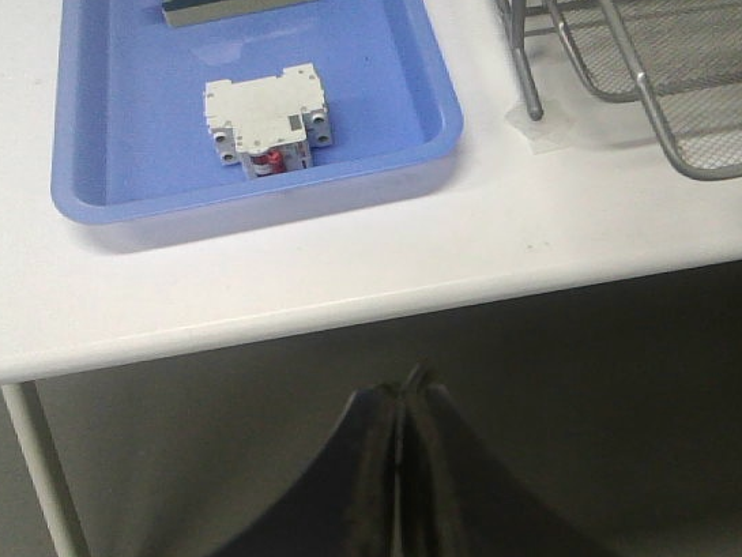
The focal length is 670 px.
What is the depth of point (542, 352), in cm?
115.8
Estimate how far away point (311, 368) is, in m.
1.19
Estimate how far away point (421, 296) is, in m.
0.40
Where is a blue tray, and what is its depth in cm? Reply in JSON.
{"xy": [132, 151], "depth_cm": 46.0}
